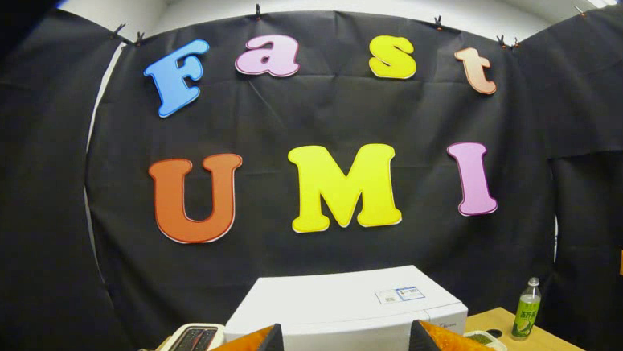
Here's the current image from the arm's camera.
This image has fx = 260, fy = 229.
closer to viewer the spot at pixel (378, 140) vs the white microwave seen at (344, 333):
white microwave seen at (344, 333)
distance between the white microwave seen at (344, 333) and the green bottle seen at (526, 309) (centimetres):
48.1
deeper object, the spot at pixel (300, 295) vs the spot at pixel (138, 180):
spot at pixel (138, 180)
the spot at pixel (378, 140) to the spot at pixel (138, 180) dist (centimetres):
80.7
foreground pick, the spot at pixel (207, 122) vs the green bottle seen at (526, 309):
green bottle seen at (526, 309)
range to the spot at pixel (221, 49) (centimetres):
82.9
